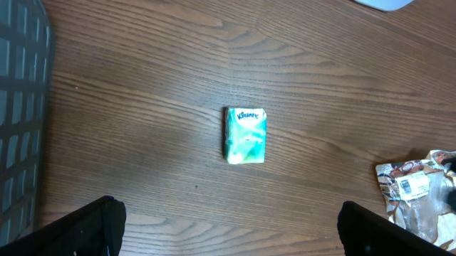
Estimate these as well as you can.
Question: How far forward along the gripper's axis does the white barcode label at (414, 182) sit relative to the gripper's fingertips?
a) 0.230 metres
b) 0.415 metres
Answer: a)

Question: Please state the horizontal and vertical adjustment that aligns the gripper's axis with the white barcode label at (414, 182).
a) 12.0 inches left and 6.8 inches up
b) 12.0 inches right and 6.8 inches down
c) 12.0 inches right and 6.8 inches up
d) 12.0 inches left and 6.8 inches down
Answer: b)

